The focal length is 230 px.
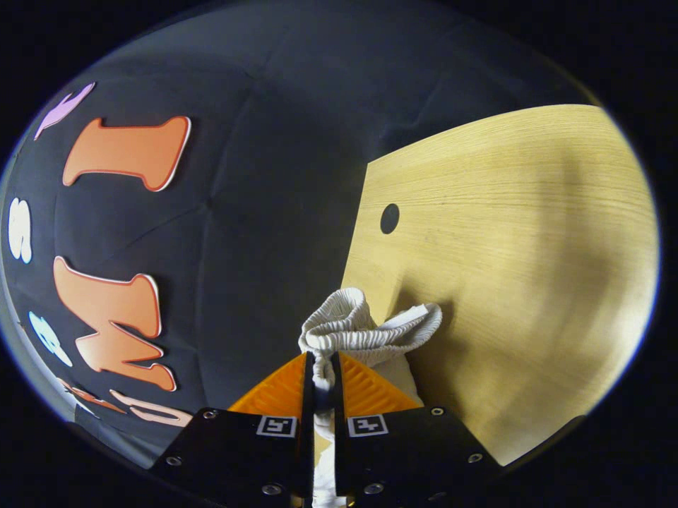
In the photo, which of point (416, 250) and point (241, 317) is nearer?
point (416, 250)

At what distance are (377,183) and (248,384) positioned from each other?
1.906 ft

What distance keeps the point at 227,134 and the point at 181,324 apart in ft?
1.333

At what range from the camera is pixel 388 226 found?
1.092 feet

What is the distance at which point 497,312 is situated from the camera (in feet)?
0.498

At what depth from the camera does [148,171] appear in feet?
0.889

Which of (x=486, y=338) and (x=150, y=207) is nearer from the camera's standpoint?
(x=486, y=338)

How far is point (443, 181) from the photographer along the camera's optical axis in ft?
0.748

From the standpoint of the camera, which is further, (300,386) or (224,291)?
(224,291)

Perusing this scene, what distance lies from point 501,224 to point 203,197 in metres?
0.405

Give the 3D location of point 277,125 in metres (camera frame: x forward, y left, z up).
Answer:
(0.364, 0.104, 0.278)

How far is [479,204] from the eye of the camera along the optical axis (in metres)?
0.183

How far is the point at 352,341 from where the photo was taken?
0.149 meters

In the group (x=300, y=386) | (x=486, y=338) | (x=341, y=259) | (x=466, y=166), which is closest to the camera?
(x=300, y=386)

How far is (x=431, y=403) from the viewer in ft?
0.592

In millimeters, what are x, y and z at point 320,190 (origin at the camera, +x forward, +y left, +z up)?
(433, 33, 139)

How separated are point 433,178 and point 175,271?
417 mm

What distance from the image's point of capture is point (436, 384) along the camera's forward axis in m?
0.186

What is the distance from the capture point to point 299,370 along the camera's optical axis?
10.7 cm

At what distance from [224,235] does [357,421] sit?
1.242ft

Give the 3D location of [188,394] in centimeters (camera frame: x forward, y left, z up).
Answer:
(37.7, 36.5, -39.0)

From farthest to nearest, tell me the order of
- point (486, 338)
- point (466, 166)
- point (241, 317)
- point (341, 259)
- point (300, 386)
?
1. point (341, 259)
2. point (241, 317)
3. point (466, 166)
4. point (486, 338)
5. point (300, 386)

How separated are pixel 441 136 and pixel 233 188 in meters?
0.329
